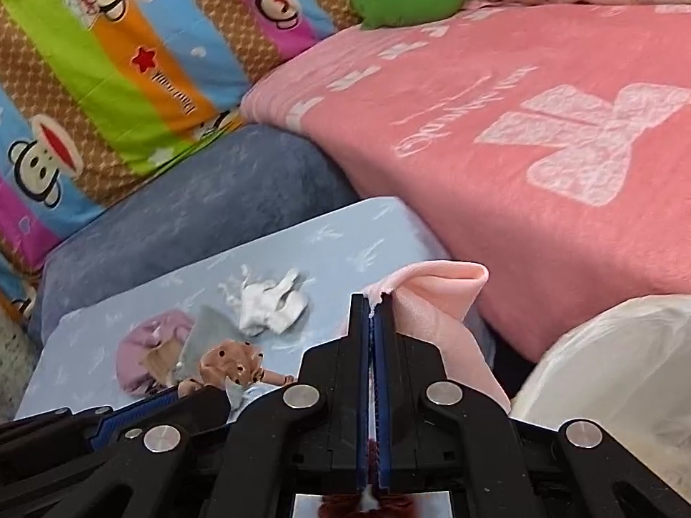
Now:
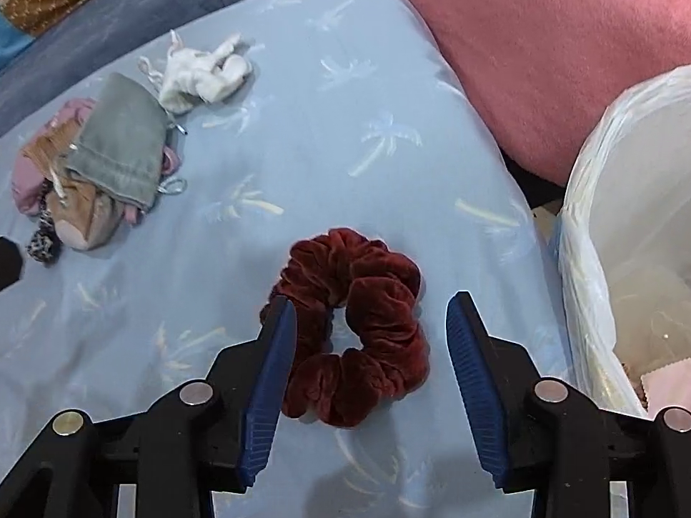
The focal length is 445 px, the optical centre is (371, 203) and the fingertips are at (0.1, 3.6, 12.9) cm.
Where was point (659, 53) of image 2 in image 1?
[608, 281]
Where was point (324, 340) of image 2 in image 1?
[357, 504]
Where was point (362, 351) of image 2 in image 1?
[378, 511]
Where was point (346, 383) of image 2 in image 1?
out of view
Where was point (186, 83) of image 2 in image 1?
[259, 319]
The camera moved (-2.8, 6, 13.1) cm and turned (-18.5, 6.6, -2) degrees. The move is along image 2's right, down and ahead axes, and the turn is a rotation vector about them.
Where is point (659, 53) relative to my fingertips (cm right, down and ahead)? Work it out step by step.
Match in image 1: (608, 281)
Lens distortion: too large to triangulate
Depth by eye ≈ 24.4 cm
Right of the camera ≈ 19.7 cm
Down from the camera ≈ -10.2 cm
From the fingertips = (right, down, depth) - fingertips = (19.7, -10.2, 24.4) - (0.1, 3.6, 12.9) = (19.6, -13.8, 11.5) cm
If I closed now, would that point be between the fingertips? no
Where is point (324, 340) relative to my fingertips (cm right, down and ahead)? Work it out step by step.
Match in image 1: (357, 504)
Lens distortion: too large to triangulate
Depth by eye ≈ 18.6 cm
Right of the camera ≈ -2.0 cm
Down from the camera ≈ 6.0 cm
From the fingertips = (right, down, depth) - fingertips = (-2.0, 6.0, 18.6) - (0.1, 3.6, 12.9) = (-2.1, 2.4, 5.7) cm
If I closed now, would that point be between the fingertips? no
